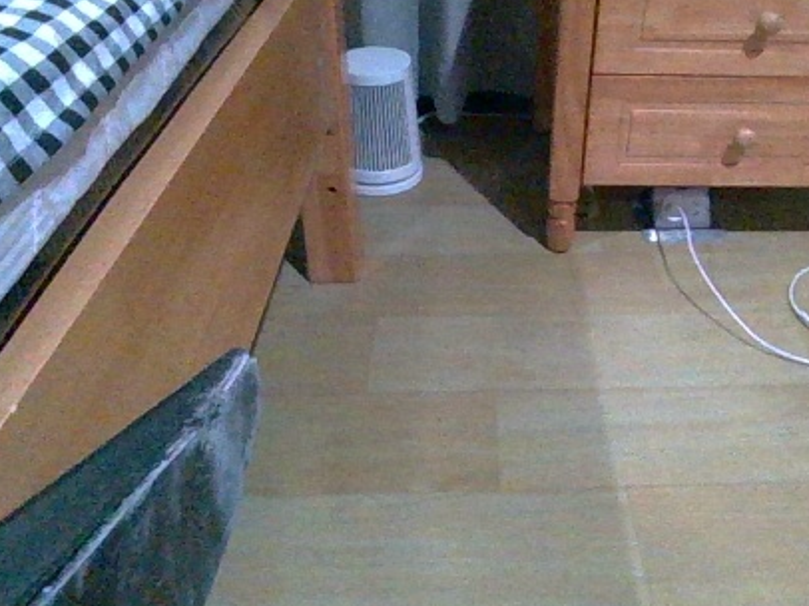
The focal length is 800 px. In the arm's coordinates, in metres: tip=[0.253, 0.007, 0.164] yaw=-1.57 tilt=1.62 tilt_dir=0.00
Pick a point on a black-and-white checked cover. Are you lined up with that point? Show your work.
Black-and-white checked cover: pixel (6, 6)
Spot straight below the gripper: below the image
Error right in the image ≈ -0.231 m
Error up in the image ≈ 0.281 m
Image right, in the arm's axes = (cos(yaw), sin(yaw)) = (cos(-1.57), sin(-1.57)) = (0.001, -1.000)
Image up, in the arm's axes = (-sin(yaw), cos(yaw)) = (1.000, 0.001)
Move = error right × image right + error up × image up = -0.231 × (0.001, -1.000) + 0.281 × (1.000, 0.001) = (0.281, 0.231) m
New position = tip + move = (0.253, 0.007) + (0.281, 0.231) = (0.534, 0.238) m
Length of the move = √(0.281² + 0.231²) = 0.364 m
Lined up (within 0.02 m)? 0.364 ≥ 0.02, so no
